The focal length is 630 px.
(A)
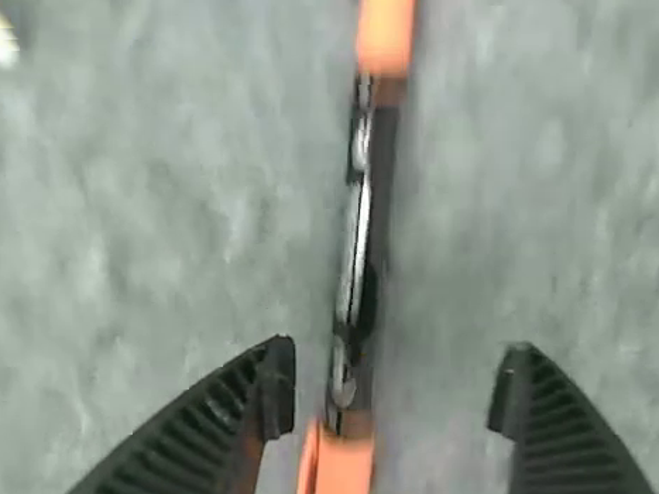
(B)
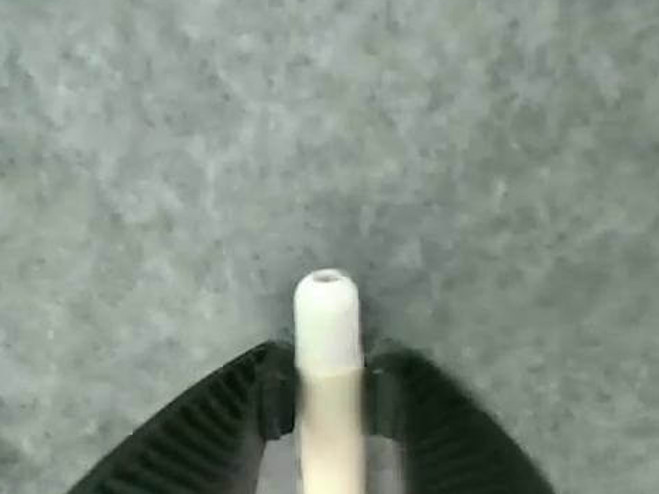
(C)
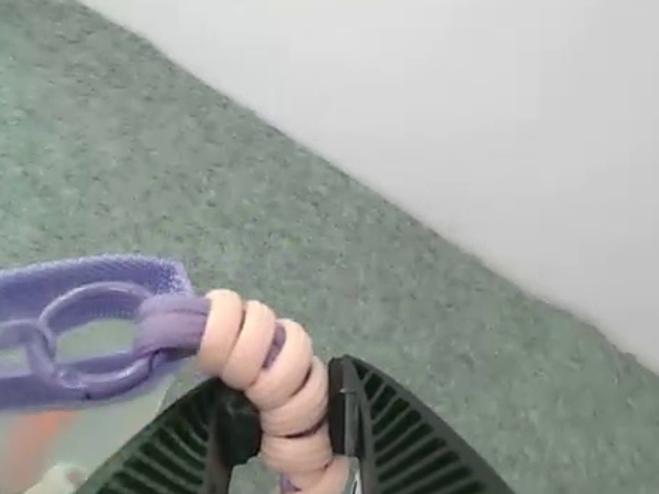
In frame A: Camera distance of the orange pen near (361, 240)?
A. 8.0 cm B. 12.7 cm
B
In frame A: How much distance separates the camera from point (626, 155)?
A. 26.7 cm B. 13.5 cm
B
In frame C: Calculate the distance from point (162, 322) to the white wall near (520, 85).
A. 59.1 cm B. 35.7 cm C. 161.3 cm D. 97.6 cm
B
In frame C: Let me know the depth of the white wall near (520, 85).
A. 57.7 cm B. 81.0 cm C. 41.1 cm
C
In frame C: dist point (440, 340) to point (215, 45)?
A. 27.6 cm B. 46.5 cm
A
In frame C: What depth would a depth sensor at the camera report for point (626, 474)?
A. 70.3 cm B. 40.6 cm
B
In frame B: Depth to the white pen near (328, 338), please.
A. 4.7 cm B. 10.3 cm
B
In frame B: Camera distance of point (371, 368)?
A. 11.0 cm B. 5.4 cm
A
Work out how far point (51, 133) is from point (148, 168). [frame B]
1.5 cm
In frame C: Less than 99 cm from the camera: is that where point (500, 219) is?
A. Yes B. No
A
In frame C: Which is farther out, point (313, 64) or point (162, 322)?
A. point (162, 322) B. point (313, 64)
B
